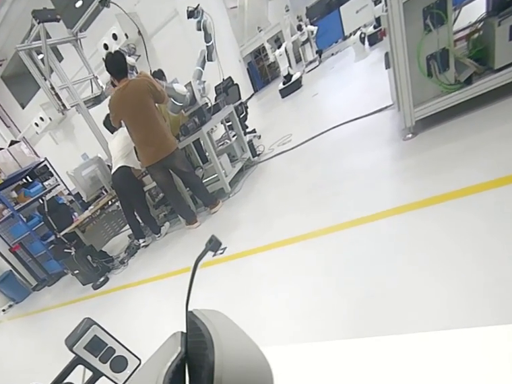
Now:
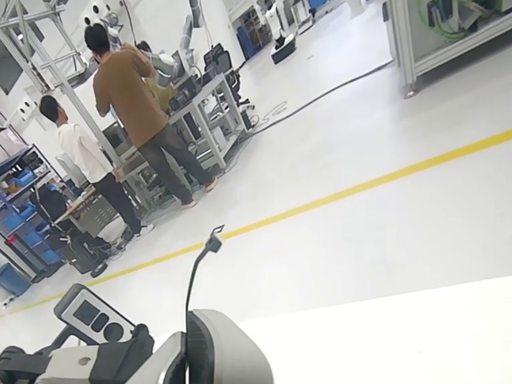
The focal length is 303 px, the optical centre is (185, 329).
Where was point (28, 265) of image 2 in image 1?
[30, 273]
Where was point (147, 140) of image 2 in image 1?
[156, 161]
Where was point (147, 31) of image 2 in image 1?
[162, 59]
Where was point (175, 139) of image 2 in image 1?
[183, 163]
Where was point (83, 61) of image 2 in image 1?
[99, 84]
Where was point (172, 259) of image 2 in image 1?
[174, 277]
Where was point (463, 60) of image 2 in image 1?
[459, 108]
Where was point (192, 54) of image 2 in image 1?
[204, 85]
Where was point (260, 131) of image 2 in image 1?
[265, 160]
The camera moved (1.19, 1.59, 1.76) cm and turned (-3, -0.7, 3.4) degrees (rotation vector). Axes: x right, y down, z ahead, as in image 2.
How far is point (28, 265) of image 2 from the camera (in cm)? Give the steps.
Same point in image 1: (30, 273)
Lens distortion: small
Corrected for the turn = (30, 273) rotated by (3, 0.7, -3.4) degrees = (30, 266)
Parallax in x = 30 - 28 = 2 px, too small to triangulate
Estimated depth ≈ 482.9 cm
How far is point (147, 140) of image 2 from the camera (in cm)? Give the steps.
Same point in image 1: (156, 161)
Lens distortion: small
Corrected for the turn = (156, 161) rotated by (3, 0.7, -3.4) degrees = (148, 142)
Parallax in y = 142 - 140 = 2 px, too small to triangulate
Estimated depth ≈ 295.5 cm
